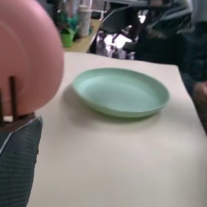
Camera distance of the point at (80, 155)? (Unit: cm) 32.8 centimeters
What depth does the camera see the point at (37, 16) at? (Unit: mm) 283 millimeters
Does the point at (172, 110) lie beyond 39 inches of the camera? no
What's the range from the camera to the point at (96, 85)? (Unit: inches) 20.5 inches
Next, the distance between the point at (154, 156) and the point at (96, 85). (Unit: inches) 9.0 inches
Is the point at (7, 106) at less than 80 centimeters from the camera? yes
